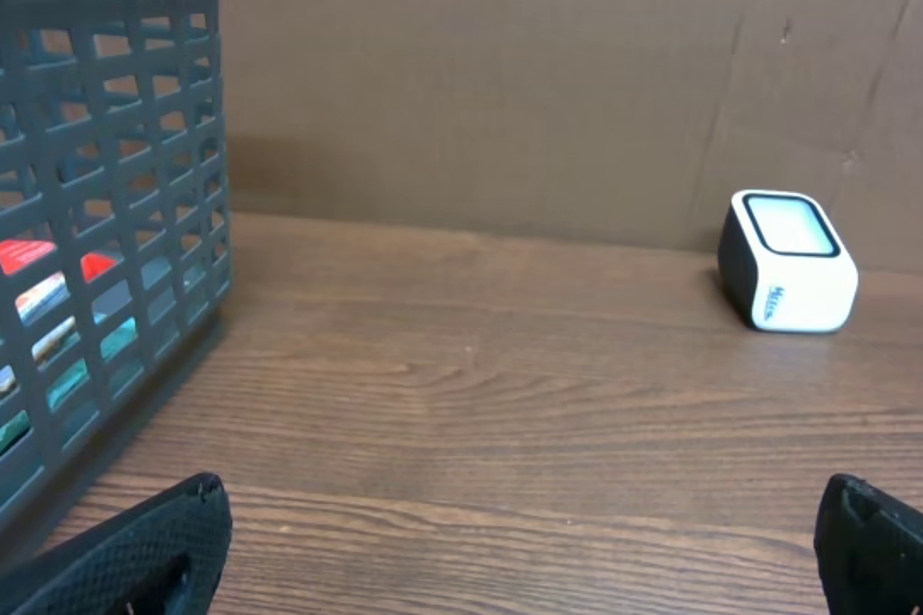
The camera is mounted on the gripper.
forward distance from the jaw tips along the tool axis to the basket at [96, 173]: 18.2cm.
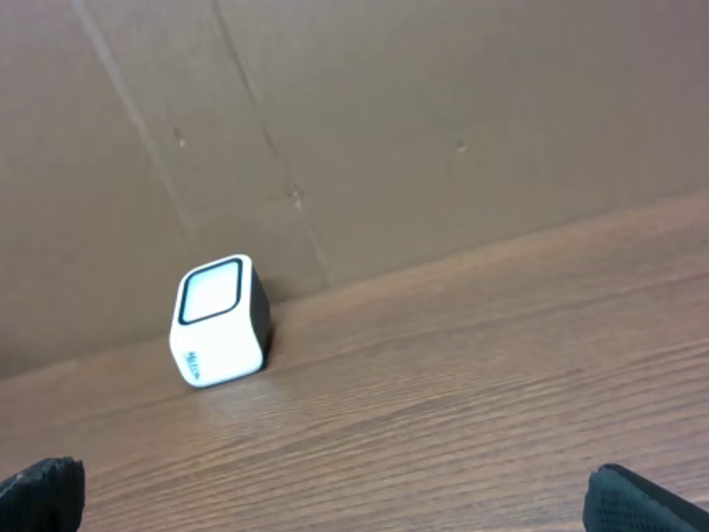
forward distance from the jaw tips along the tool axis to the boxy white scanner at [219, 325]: 38.9cm.
